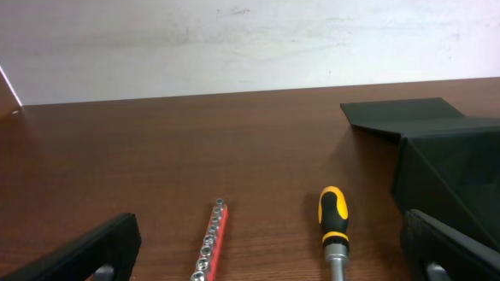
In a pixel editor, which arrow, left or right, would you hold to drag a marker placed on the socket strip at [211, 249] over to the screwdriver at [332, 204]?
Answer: right
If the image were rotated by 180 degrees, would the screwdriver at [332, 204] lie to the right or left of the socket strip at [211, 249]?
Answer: left
